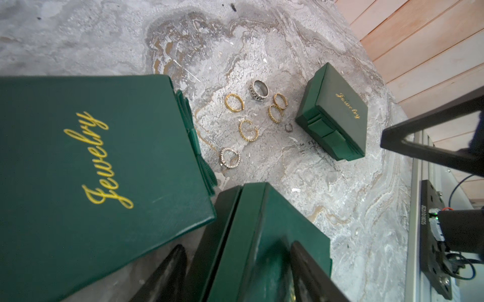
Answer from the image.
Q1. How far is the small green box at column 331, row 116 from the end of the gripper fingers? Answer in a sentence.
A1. I estimate 15.3 cm.

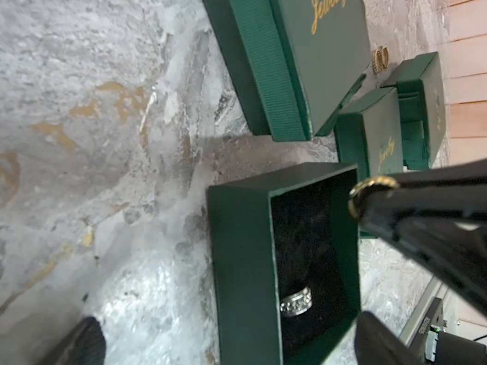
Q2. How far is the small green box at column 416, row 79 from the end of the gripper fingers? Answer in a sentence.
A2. I estimate 26.1 cm.

